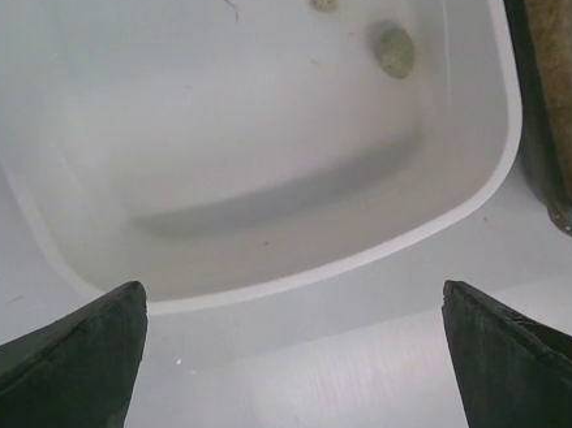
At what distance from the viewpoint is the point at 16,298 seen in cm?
34.4

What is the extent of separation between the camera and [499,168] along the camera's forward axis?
0.921 ft

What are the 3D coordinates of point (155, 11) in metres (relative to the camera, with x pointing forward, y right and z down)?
(0.337, -0.085, -0.133)

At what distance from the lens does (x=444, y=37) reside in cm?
32.4

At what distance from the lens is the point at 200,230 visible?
0.35m

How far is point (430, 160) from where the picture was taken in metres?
0.35

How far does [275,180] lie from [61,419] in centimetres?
26.3

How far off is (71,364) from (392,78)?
30.2 cm

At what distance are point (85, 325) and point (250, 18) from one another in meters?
0.28

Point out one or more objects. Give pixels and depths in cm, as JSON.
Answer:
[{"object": "white tray", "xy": [76, 217], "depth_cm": 30.1}]

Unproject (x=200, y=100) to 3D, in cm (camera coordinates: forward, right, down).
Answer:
(34.3, -5.7, -7.5)

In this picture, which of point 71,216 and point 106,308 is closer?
point 106,308

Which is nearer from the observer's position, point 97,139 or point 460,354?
point 460,354

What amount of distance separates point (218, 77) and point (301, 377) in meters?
0.22

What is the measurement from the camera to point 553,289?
37.1cm

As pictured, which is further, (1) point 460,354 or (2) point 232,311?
(2) point 232,311

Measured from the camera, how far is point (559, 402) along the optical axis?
0.08 meters

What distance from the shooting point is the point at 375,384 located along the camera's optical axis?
1.200 feet
